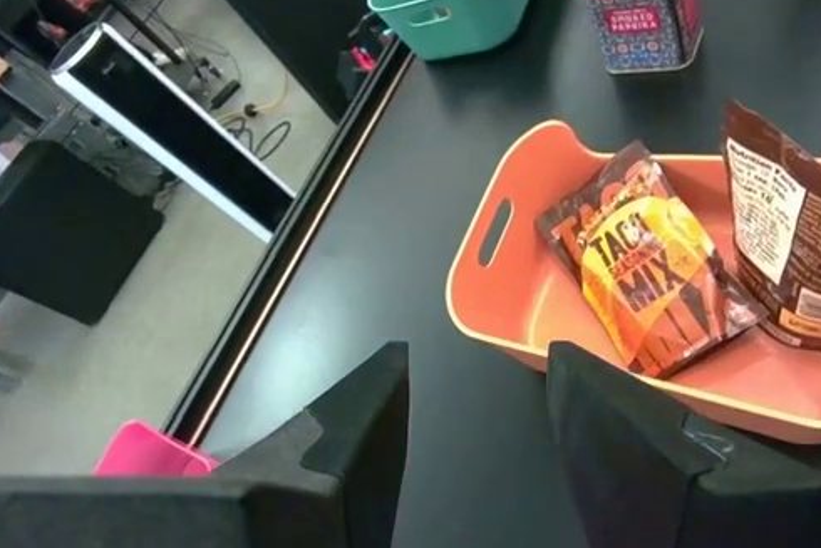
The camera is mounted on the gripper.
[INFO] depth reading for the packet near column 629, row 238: 307 millimetres.
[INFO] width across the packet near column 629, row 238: 74 millimetres.
